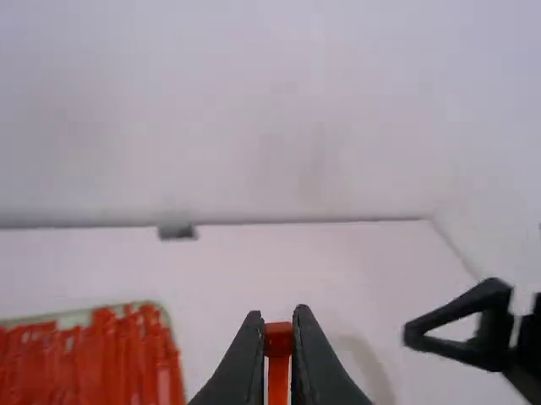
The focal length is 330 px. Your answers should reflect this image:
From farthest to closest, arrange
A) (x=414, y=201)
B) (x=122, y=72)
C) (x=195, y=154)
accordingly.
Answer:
(x=414, y=201) > (x=195, y=154) > (x=122, y=72)

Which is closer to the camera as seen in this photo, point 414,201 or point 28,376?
point 28,376

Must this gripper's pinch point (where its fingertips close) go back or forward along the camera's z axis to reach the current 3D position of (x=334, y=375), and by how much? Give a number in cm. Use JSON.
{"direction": "back", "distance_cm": 3.6}

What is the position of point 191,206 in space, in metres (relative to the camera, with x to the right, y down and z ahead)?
(-0.148, 0.001, 0.565)

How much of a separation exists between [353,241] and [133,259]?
0.49 metres

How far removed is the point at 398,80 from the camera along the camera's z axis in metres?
0.54

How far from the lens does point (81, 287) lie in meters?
0.42

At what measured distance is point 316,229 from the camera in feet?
2.42

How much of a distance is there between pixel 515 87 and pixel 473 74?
6.42 inches

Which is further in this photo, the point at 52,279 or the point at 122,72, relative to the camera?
the point at 52,279

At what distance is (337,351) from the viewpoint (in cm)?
53.6

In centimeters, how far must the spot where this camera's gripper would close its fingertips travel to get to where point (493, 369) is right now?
22.3

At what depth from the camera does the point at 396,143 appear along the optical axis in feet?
2.20

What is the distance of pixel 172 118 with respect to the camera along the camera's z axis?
421 millimetres

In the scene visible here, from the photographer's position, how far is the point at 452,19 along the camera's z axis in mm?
485

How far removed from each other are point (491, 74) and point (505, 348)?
58.4 cm

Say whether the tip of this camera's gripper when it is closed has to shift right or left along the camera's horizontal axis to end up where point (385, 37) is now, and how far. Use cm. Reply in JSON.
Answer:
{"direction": "right", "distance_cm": 15.2}

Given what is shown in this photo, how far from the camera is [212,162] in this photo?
1.666 ft

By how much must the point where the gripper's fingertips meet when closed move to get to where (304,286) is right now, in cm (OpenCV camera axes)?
(4.9, 11.4, 51.3)

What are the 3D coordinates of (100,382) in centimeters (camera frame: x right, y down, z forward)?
(-19.3, 19.2, 35.4)

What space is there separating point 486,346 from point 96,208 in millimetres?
495

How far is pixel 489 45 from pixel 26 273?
777mm

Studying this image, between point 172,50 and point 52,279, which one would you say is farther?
point 52,279

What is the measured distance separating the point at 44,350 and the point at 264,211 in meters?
0.41

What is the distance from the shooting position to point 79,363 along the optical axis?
14.08 inches

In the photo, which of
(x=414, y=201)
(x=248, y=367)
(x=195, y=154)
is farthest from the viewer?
(x=414, y=201)

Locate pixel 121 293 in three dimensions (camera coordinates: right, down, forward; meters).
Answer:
(-0.210, 0.118, 0.440)
